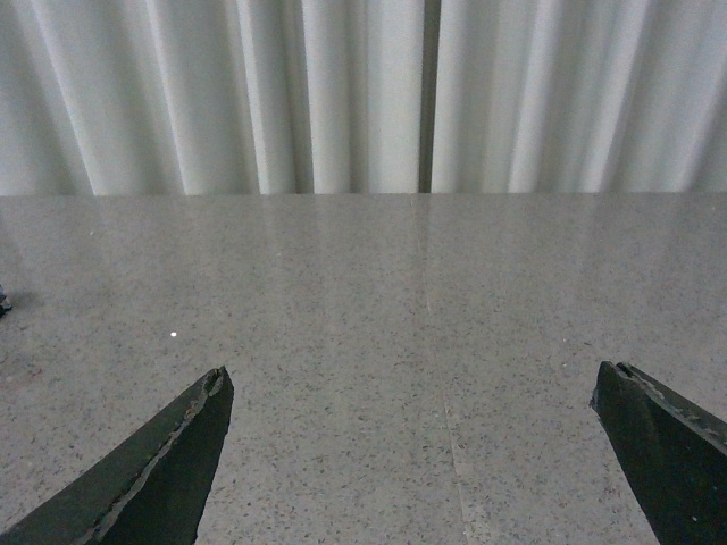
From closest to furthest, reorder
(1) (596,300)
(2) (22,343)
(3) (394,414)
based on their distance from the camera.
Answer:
(3) (394,414) < (2) (22,343) < (1) (596,300)

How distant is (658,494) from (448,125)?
0.629 m

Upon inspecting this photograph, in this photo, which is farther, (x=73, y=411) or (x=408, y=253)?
(x=408, y=253)

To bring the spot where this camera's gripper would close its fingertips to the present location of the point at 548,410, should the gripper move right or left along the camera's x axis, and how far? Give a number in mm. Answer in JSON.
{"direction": "right", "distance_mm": 119}

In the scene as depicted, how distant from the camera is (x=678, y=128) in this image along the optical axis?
2.161ft

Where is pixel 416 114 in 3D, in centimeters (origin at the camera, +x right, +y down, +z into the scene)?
(7.5, -23.6, 65.0)

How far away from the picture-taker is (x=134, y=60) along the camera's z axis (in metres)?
0.649

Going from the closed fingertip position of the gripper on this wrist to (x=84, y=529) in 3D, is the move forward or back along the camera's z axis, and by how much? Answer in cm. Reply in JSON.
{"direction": "back", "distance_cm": 4.3}

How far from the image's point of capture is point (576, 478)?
0.864 feet

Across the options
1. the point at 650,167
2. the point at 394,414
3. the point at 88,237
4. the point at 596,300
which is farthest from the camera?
the point at 650,167

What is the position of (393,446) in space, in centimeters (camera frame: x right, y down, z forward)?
(1.9, 10.6, 28.4)

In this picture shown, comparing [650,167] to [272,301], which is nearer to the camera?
[272,301]

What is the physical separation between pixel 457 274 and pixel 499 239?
0.108 m

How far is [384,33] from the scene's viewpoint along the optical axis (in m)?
0.600

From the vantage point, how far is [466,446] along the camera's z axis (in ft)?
0.930

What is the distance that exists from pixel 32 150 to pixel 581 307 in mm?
798

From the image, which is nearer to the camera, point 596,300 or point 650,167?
point 596,300

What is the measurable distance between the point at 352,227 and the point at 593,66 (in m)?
0.410

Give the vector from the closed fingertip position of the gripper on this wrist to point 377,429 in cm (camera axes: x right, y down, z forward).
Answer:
(0.1, 7.7, 19.5)

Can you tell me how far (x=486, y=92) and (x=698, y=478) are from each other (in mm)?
663

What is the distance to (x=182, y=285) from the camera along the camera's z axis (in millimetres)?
456

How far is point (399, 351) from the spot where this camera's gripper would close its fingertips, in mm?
267

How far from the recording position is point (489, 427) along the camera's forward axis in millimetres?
297

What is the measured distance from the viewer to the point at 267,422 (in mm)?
301

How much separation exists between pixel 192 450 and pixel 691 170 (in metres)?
0.826

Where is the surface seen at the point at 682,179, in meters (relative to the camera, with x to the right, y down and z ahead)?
(0.487, -0.150, 0.686)

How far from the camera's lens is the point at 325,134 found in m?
0.665
